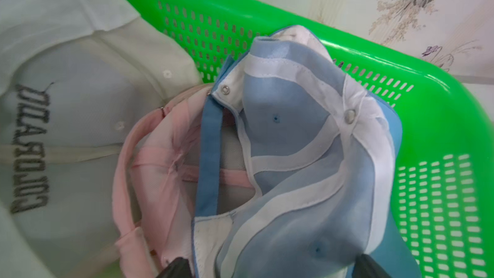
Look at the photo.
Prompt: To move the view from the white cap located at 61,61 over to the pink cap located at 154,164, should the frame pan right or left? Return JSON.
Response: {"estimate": "right"}

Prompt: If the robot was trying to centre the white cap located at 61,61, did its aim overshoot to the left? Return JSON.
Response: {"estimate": "no"}

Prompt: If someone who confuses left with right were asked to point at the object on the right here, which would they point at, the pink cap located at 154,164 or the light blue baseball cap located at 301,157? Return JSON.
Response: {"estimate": "the pink cap"}

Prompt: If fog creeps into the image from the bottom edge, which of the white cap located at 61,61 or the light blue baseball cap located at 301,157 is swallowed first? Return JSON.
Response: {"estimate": "the light blue baseball cap"}

